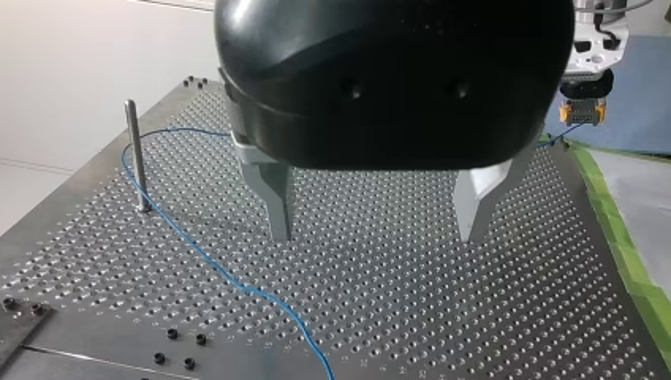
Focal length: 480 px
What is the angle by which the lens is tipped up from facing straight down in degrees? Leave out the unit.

57

